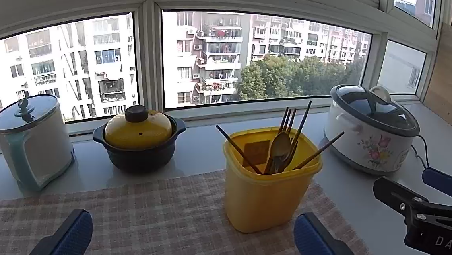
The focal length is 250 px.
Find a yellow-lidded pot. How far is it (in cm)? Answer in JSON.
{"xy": [135, 129], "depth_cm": 47.7}
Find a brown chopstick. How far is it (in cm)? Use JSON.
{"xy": [228, 140], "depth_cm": 36.2}
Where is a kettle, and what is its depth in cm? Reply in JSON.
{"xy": [31, 134], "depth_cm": 39.8}
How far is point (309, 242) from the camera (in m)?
0.089
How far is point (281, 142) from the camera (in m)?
0.376
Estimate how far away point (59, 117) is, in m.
0.472
